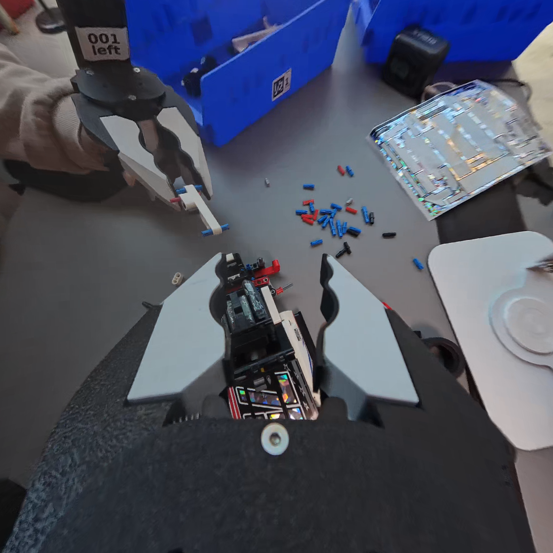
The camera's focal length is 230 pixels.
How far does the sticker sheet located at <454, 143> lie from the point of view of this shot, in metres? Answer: 0.325
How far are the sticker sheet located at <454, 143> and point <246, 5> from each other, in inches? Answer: 17.1
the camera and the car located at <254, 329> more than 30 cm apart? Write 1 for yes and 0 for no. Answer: 0
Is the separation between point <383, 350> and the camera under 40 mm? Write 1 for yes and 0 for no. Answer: 0
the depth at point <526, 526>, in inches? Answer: 8.2
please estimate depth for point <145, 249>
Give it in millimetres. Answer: 304
